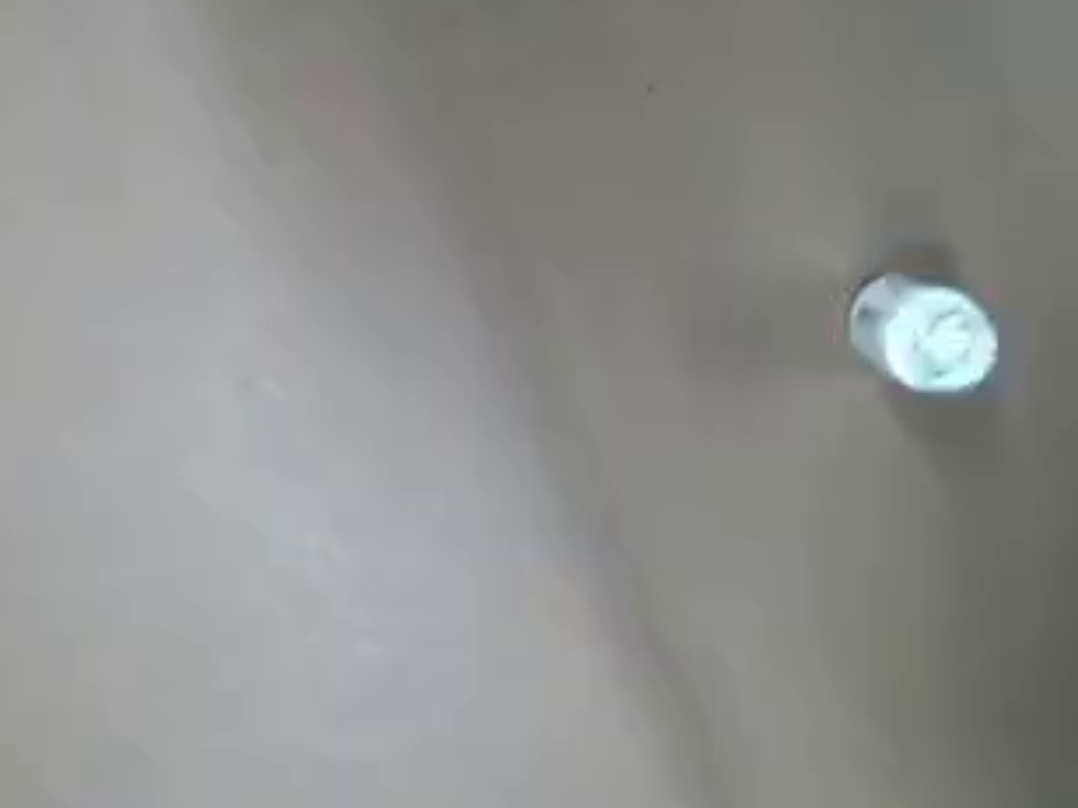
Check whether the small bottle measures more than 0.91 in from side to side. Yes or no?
Yes

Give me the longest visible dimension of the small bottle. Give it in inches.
It's about 2 in long.

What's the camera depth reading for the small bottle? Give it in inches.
It's 17 in away.

